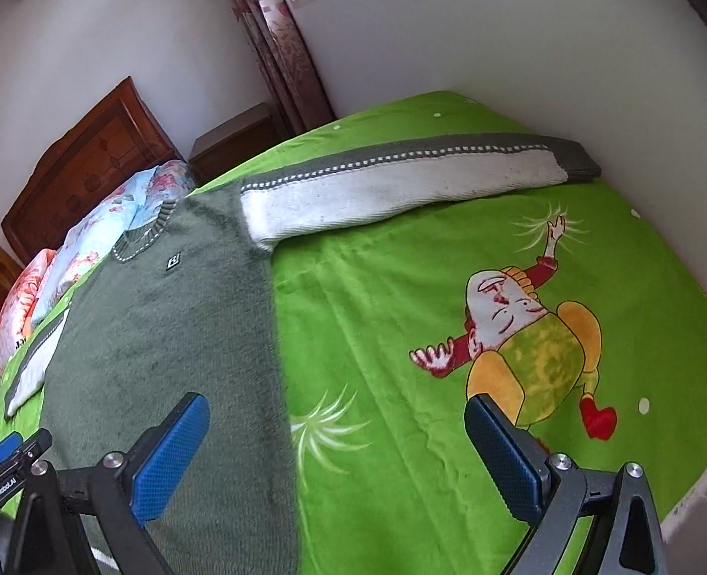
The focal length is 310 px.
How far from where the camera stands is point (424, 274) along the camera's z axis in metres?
0.233

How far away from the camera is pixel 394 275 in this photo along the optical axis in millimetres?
242

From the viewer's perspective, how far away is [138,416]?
0.213 m

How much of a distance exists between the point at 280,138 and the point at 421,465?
5.500 feet

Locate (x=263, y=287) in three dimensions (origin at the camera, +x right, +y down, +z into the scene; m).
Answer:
(-0.081, -0.001, 0.271)

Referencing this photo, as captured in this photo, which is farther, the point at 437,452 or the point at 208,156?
the point at 208,156

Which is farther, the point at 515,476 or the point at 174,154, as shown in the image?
the point at 174,154

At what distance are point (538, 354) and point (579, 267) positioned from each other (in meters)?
0.086

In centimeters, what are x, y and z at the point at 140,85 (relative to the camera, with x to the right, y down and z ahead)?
(-119.0, -119.4, 114.4)

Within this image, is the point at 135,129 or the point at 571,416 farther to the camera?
the point at 135,129

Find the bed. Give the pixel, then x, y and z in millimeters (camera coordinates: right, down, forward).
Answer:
[389,306], at (27, 14, 225)

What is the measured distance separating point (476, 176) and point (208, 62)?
178.1 cm

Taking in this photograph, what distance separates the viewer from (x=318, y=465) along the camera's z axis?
16.5 centimetres

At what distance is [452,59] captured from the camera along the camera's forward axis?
1.236ft

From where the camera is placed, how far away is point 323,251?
0.924 feet

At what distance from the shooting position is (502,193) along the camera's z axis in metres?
0.267

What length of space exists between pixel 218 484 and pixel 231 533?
0.123ft

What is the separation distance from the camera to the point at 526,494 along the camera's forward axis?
0.059 meters
